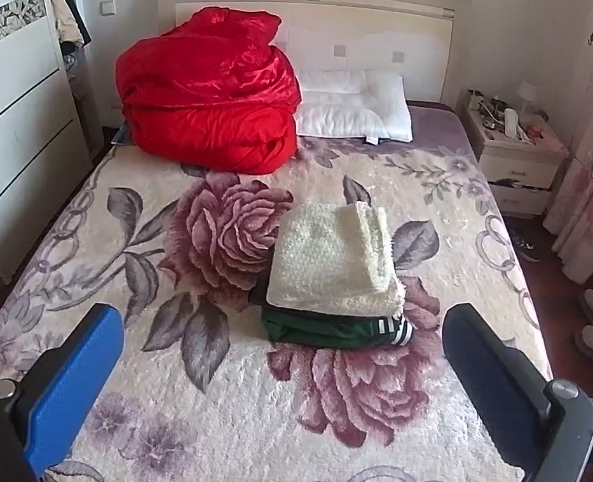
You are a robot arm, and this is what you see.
Prompt: Work out how far the bed located at <214, 426> is from the camera's viewpoint. (Unit: centimetres) Just the number. (Use N/A if it's out of view.)
Response: 65.8

Prompt: What is the distance between the camera and the folded cream fluffy garment? (Unit: centimetres) Just the number. (Use N/A if it's out of view.)
Response: 76.8

Prompt: How far into the scene is the bundled red quilt, counting from the camera? (Unit: centimetres) Just the number. (Use N/A if it's out of view.)
Response: 104.7

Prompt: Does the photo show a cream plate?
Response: Nope

